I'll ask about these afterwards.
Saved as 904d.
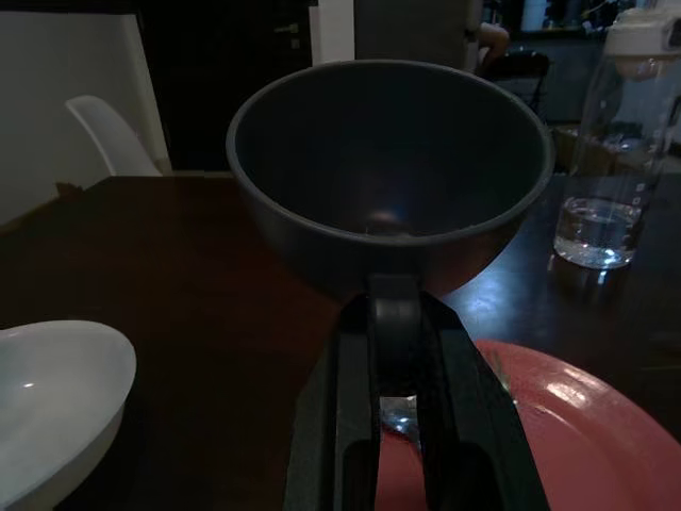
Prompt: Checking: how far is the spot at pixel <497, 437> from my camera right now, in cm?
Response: 6.7 centimeters

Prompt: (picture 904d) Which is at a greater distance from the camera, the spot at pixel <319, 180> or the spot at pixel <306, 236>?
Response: The spot at pixel <319, 180>

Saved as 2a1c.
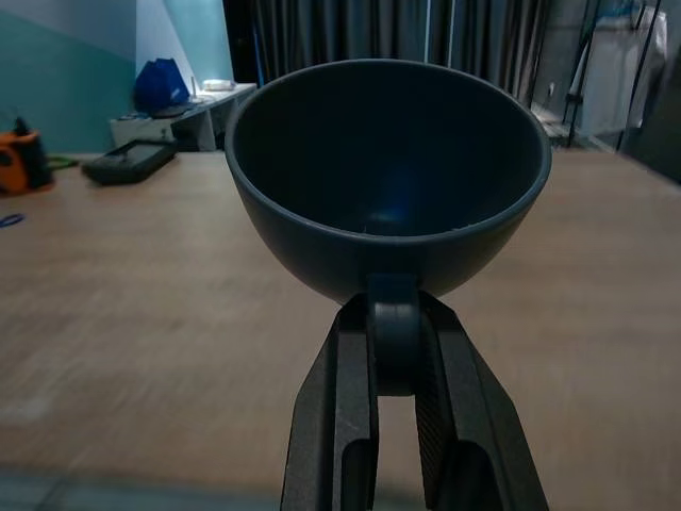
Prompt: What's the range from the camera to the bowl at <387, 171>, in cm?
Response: 17.5 centimeters

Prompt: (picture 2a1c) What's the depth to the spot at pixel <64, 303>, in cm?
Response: 39.1 centimeters

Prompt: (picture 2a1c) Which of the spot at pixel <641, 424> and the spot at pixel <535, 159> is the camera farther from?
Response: The spot at pixel <641, 424>

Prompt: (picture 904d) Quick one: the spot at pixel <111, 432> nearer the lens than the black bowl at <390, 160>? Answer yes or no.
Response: No

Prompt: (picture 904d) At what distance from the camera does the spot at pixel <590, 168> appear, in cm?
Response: 39.4 centimeters

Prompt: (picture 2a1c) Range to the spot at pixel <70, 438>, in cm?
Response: 26.9 centimeters

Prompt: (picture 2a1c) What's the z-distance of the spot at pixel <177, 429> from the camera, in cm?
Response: 26.9 centimeters

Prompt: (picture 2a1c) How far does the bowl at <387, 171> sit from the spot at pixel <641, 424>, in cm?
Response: 22.6 centimeters

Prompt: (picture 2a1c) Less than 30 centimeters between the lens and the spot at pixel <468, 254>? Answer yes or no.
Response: Yes

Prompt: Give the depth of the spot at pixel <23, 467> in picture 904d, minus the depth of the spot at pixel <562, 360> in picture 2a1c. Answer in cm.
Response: -5.6 centimeters

